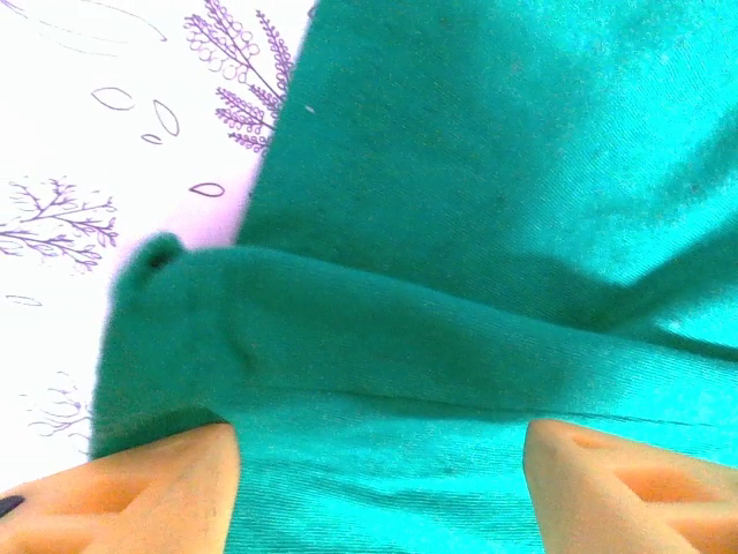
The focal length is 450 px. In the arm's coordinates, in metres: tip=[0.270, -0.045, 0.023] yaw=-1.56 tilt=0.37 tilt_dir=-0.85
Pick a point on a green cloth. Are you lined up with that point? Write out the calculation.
Green cloth: at (488, 239)
Spot straight below the gripper: (375, 431)
Gap right in the picture ≈ 0.027 m
Gap up in the picture ≈ 0.040 m
Picture right, in the arm's axes = (cos(yaw), sin(yaw)) = (cos(-1.56), sin(-1.56)) = (0.011, -1.000)
Picture up, in the arm's axes = (-sin(yaw), cos(yaw)) = (1.000, 0.011)
Move = gap right × picture right + gap up × picture up = 0.027 × (0.011, -1.000) + 0.040 × (1.000, 0.011) = (0.040, -0.027) m
New position = tip + move = (0.270, -0.045) + (0.040, -0.027) = (0.310, -0.072) m
Distance to move = √(0.040² + (-0.027)²) = 0.048 m
Lined up (within 0.02 m)? 0.048 ≥ 0.02, so no
